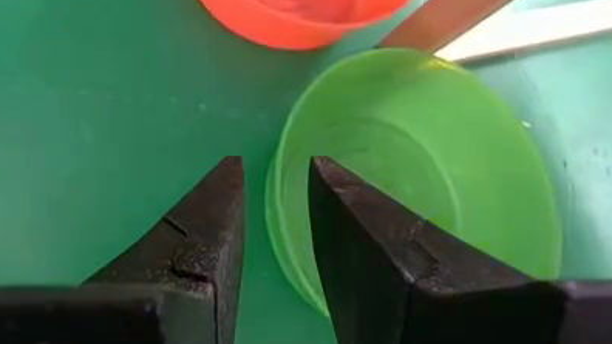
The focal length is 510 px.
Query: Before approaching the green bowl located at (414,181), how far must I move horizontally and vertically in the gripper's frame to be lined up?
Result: 67 millimetres right / 56 millimetres down
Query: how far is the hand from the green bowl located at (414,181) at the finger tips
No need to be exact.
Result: roughly 137 millimetres
